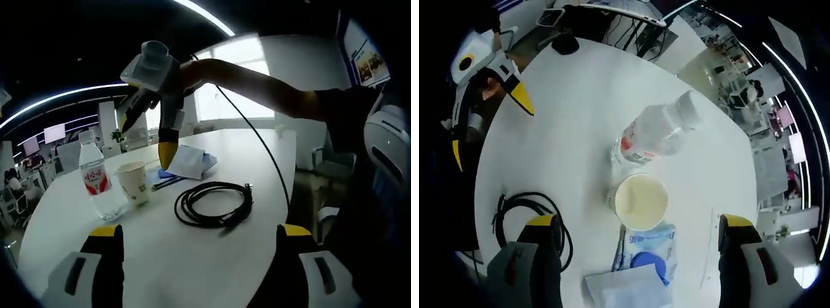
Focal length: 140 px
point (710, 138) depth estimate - 419 mm
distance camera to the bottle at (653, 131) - 134 mm
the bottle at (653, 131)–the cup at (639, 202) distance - 92 mm
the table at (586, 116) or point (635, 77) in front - The table at (586, 116)
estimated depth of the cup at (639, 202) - 169 mm
